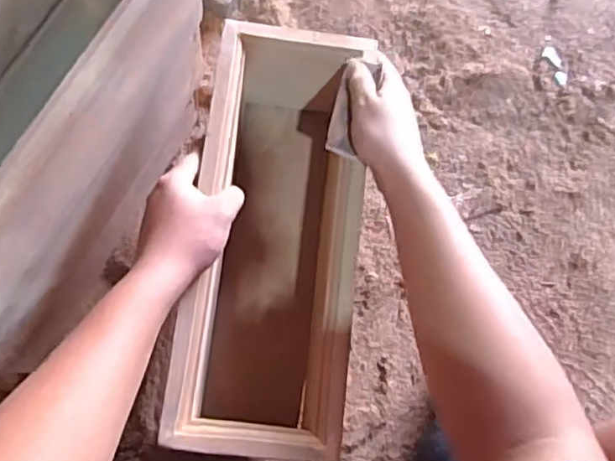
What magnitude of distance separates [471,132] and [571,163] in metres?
0.151

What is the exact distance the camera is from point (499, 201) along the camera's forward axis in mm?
870

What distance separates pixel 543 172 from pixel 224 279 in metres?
0.500

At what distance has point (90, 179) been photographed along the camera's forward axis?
573 millimetres

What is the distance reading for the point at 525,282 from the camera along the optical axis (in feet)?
2.778

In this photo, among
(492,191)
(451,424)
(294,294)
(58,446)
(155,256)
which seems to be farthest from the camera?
(492,191)

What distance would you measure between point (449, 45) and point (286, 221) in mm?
407

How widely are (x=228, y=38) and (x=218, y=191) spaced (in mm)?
154

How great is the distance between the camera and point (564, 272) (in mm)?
859

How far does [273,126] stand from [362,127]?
189mm

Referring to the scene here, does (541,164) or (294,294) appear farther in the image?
(541,164)

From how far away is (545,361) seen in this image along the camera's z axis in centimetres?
42.5

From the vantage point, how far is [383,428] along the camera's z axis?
30.40 inches

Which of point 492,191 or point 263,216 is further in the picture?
point 492,191

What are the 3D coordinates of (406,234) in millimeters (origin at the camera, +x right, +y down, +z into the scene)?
(80, 3, 504)

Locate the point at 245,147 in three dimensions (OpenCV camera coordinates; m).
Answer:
(-0.072, -0.095, 0.712)

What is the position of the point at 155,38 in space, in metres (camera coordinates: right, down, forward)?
(-0.133, -0.168, 0.540)

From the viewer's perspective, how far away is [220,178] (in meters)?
0.566

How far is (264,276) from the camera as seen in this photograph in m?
0.674

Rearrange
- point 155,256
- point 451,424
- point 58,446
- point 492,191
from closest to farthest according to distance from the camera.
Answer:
point 58,446, point 451,424, point 155,256, point 492,191

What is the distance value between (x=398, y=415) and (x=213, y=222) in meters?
0.400

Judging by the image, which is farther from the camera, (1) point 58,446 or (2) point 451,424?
(2) point 451,424

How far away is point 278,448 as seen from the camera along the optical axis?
1.659 feet
